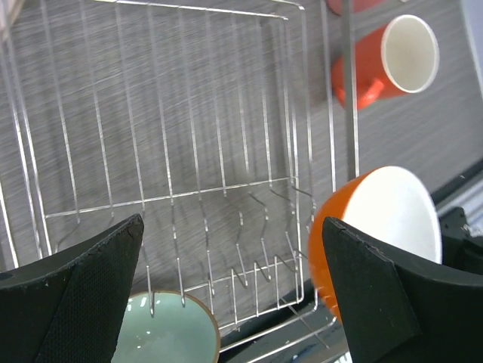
Scanning this image right to left, as in Arabic, would you reach the smooth orange cup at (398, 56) after or before the centre?
Answer: before
Which direction in the picture, right or left, would the smooth orange cup travel if it were pushed directly away from the gripper?
Answer: right
